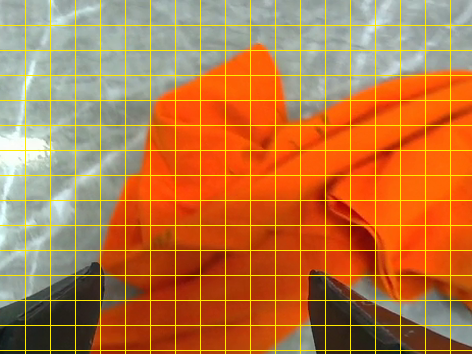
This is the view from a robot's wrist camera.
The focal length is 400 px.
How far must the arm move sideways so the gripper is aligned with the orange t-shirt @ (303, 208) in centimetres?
Right by 5.3 centimetres
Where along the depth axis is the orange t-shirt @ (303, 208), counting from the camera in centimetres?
Approx. 22.9 centimetres
